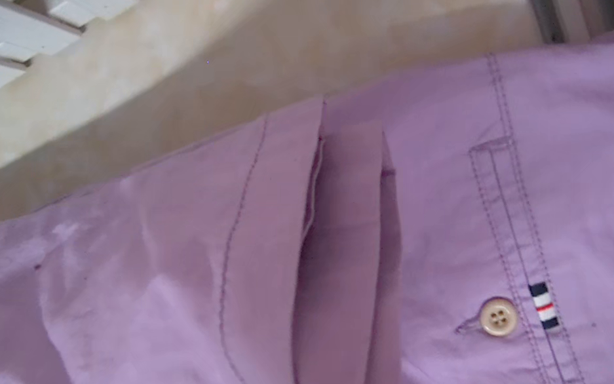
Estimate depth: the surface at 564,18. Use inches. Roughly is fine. approximately 8 inches
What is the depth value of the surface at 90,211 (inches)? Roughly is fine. approximately 8 inches
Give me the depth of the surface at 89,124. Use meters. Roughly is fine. approximately 0.22 meters
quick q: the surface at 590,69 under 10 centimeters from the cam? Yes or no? no
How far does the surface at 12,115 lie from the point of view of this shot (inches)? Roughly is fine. approximately 9 inches
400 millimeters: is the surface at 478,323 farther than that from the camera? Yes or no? no
